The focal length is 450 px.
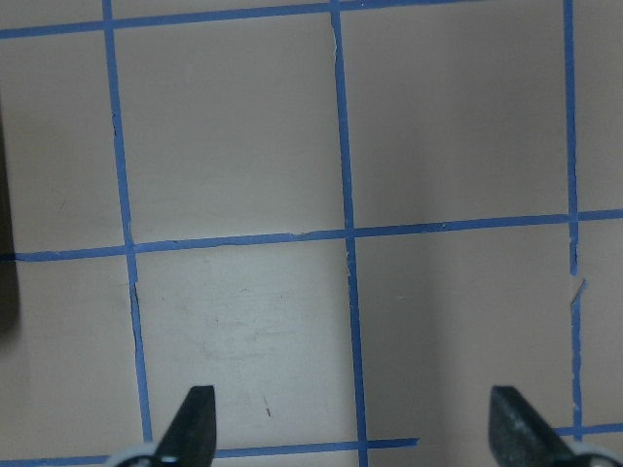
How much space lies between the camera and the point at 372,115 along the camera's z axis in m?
0.473

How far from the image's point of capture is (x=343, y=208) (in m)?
0.481

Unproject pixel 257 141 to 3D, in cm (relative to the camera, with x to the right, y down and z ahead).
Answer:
(-6.2, -9.6, 47.5)

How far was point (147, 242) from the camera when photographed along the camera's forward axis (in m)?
0.484

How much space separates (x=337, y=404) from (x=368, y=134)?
29.6 centimetres

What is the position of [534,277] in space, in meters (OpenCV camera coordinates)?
(0.237, 0.049, 0.487)

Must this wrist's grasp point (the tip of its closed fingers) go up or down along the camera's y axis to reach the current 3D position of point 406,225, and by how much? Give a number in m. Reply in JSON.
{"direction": "up", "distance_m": 0.067}

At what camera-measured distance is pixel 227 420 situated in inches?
19.65

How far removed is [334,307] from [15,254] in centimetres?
35.0

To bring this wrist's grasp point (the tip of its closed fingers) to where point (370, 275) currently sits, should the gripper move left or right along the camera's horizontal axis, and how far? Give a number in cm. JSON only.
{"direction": "right", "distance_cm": 4.7}

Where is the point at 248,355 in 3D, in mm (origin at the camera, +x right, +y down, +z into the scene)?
(-73, 135, 493)

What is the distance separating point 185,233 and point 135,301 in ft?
0.301

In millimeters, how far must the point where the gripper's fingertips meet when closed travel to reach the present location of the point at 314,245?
327

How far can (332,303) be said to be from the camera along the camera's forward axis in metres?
0.489

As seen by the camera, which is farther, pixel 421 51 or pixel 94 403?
pixel 94 403

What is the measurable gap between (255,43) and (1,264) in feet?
1.187

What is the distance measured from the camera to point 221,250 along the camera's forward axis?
48.4cm

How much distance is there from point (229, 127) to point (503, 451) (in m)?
0.411

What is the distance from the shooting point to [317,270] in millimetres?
486

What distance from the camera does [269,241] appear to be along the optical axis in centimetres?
48.3

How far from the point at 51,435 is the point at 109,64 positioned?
412 mm

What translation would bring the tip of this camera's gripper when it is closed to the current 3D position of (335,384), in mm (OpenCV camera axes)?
(10, 109, 335)

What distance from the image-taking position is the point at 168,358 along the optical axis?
1.619ft
